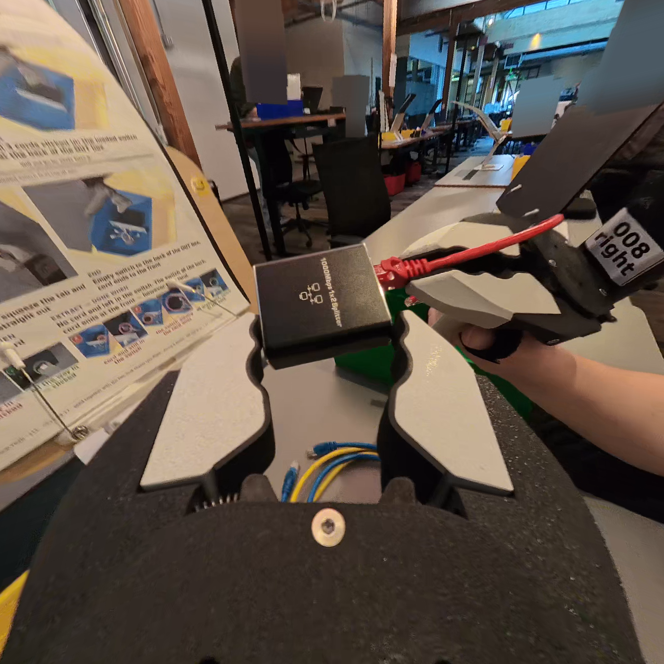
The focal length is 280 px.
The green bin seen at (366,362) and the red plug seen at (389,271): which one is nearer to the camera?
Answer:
The nearer one is the red plug.
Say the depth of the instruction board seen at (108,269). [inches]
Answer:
Depth: 11.1 inches.
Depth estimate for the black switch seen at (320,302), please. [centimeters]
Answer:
Looks like 12.5 centimeters.
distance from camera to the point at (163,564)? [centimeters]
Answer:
4.4 centimeters or so.
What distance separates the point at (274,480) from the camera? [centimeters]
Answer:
I'd say 34.0 centimeters.
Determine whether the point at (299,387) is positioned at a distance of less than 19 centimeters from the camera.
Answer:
no
